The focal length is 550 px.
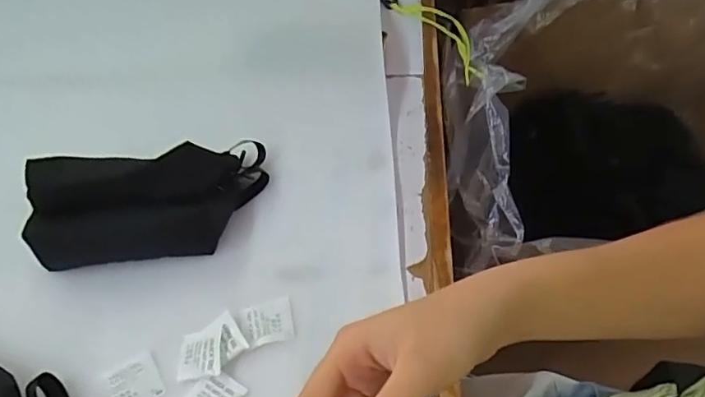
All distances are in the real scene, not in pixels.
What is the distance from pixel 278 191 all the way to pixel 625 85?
2.929ft

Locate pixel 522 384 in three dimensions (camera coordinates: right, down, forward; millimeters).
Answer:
(160, 174, 512)

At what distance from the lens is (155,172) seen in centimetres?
49.9

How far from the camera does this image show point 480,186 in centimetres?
73.5

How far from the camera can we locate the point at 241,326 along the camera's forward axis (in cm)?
46.5

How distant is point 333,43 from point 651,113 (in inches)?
30.68

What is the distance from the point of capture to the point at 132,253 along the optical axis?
51.0cm

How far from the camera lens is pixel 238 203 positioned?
1.782 feet

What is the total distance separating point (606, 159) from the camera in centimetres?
124.6

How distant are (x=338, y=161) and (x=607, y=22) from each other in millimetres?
744

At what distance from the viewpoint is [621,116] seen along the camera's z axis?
1.178 meters

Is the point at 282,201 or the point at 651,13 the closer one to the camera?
the point at 282,201

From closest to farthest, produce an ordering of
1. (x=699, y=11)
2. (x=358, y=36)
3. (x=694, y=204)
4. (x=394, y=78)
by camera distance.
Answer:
(x=394, y=78) → (x=358, y=36) → (x=699, y=11) → (x=694, y=204)

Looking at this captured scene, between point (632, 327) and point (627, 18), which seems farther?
point (627, 18)

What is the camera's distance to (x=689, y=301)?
32.3 centimetres

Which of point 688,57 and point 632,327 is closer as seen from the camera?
point 632,327

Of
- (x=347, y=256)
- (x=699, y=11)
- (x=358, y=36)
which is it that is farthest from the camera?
(x=699, y=11)

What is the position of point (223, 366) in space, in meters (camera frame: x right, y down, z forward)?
(-0.104, 0.135, 0.446)

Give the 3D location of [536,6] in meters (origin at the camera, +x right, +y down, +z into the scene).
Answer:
(0.338, -0.351, 0.993)

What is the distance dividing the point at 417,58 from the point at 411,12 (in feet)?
0.336

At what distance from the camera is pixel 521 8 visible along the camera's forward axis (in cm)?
98.7

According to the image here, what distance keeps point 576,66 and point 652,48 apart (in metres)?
0.145

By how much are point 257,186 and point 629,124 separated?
0.960m
